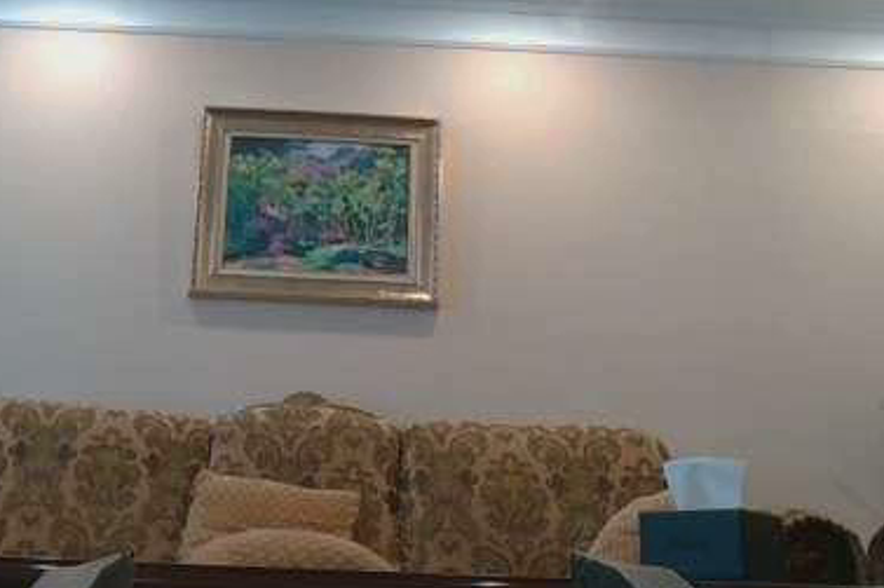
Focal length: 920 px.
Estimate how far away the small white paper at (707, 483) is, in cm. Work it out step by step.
True span ≈ 8.9 cm
Endpoints: (667, 483), (744, 483)
Span in the image = 744 - 667 = 77 px
Distance = focal length * true span / span in the image = 920 * 8.9 / 77 = 106.3 cm
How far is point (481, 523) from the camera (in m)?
2.39
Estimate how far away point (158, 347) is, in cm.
282.7
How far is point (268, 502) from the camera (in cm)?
235.2
